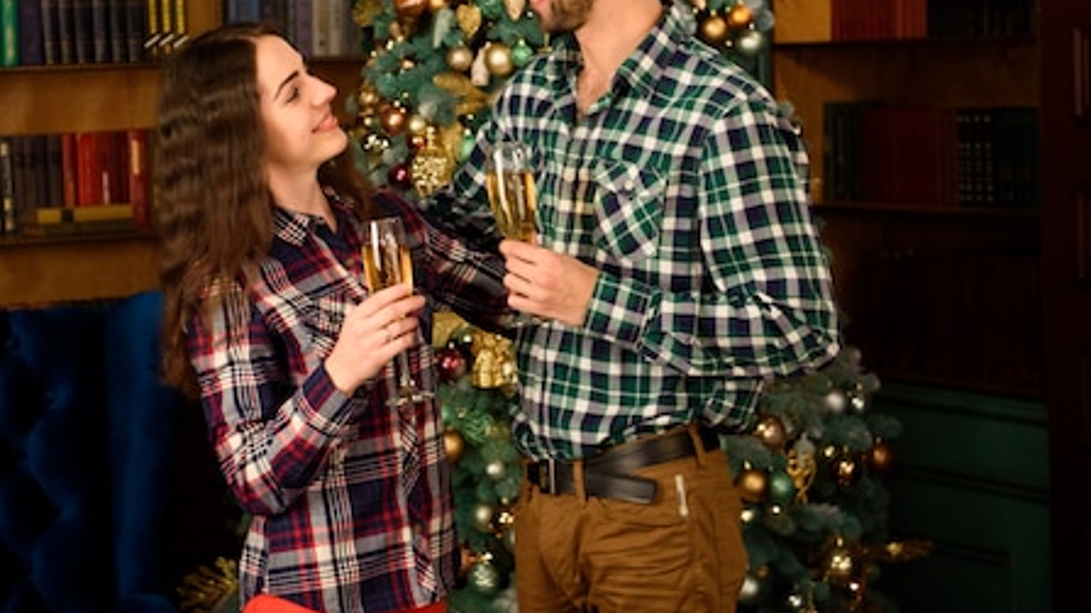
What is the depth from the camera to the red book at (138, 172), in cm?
505.9
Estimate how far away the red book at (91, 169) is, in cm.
501.6
